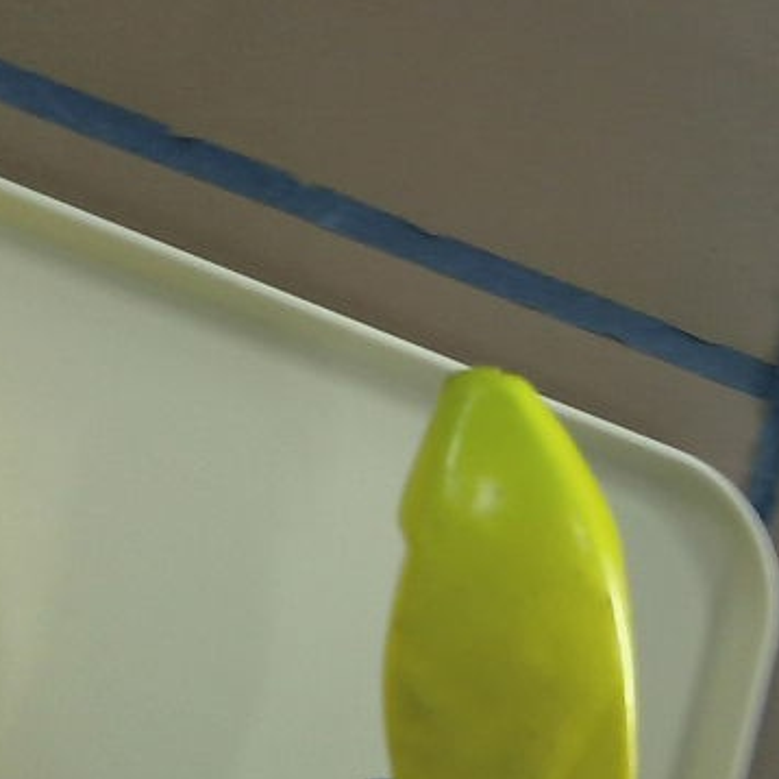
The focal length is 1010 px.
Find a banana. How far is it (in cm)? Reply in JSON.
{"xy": [508, 660], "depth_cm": 12.3}
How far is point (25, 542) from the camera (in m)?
0.234
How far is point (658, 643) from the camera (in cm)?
26.9
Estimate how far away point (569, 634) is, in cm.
12.3
